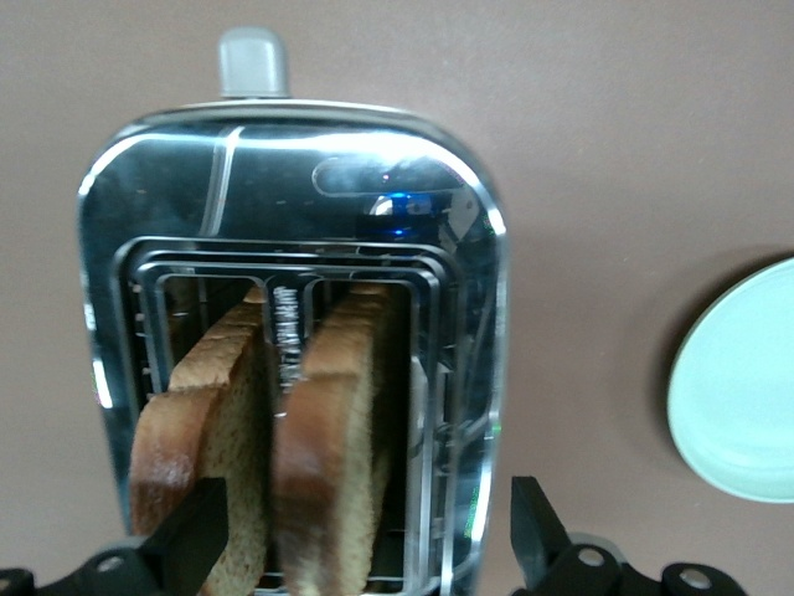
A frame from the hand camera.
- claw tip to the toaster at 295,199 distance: 10 cm.
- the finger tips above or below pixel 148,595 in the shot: Above.
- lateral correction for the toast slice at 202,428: Left.
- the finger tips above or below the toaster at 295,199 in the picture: Below.
